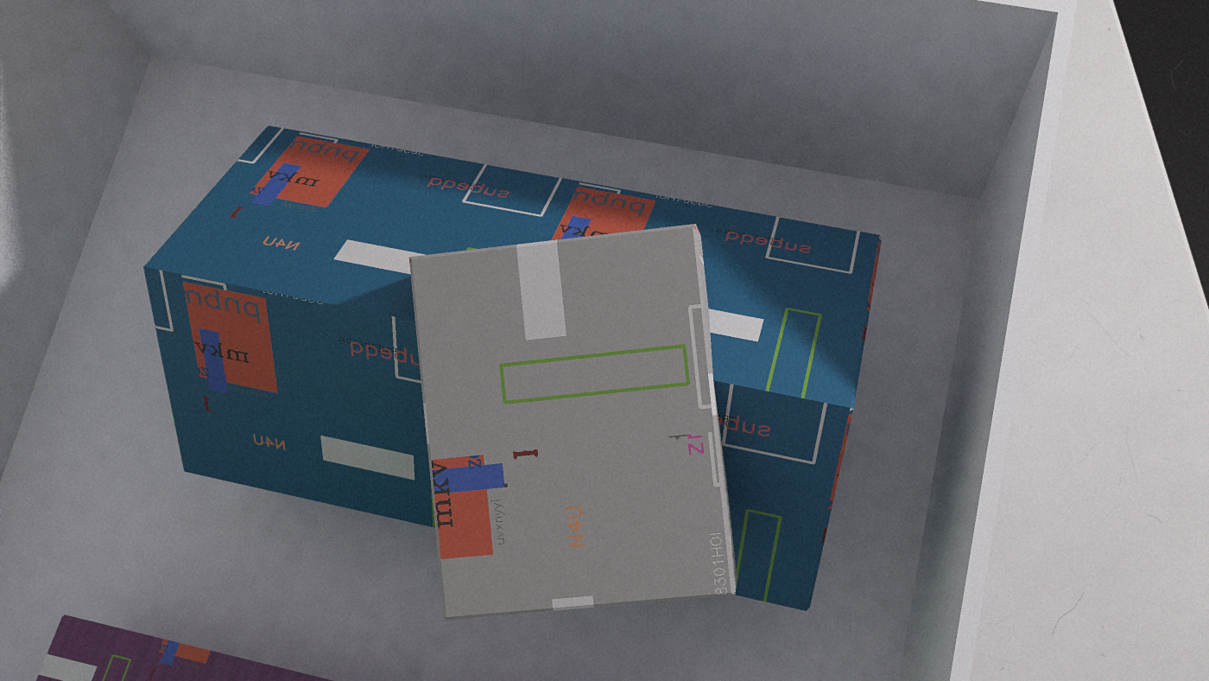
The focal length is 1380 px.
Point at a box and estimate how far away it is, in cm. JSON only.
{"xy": [572, 423], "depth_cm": 32.7}
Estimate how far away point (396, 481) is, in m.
0.382
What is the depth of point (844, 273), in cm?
36.8
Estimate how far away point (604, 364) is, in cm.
32.6
